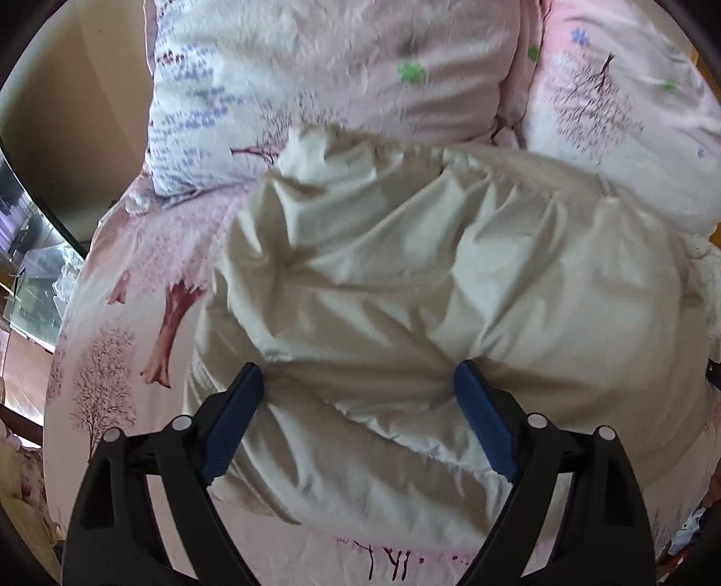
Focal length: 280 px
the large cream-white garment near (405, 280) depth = 12.4 centimeters
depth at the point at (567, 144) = 20.5 centimeters
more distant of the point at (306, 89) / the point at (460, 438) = the point at (306, 89)
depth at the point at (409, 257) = 12.4 centimeters
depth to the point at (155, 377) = 17.6 centimeters
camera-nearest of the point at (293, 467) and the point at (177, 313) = the point at (293, 467)
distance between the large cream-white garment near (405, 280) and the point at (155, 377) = 20.9 centimeters
